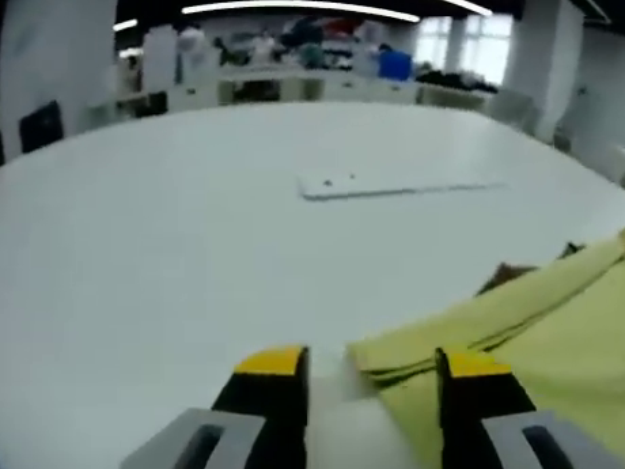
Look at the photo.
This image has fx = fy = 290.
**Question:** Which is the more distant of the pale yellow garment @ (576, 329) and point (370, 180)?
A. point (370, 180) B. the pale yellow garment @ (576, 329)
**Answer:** A

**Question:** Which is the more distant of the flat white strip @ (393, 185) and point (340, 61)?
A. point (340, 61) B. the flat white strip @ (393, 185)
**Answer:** A

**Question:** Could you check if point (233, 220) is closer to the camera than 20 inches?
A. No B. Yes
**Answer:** B

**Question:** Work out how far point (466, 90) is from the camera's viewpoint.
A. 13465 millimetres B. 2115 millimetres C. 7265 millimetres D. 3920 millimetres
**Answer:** B

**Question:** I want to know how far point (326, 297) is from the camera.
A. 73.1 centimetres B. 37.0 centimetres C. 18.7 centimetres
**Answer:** C

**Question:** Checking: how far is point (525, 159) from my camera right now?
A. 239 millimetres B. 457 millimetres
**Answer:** B

